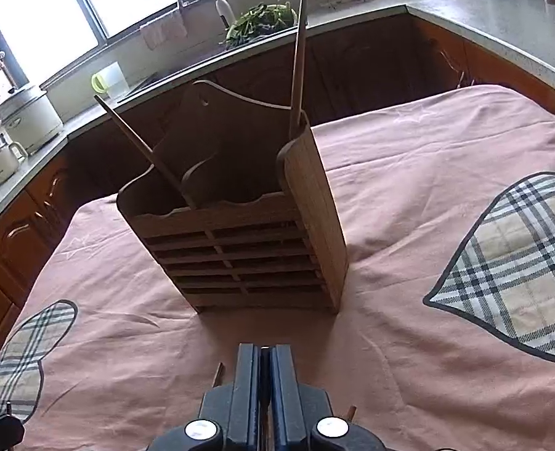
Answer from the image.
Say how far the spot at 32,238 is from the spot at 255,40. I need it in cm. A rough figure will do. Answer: Around 102 cm.
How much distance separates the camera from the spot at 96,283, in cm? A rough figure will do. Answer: Around 43 cm.
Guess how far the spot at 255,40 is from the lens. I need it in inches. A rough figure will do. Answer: Around 47 in.
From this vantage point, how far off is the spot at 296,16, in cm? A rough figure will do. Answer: Around 127 cm.
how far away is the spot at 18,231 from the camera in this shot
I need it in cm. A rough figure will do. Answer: Around 104 cm.
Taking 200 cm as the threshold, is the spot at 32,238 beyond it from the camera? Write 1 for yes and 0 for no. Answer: 0
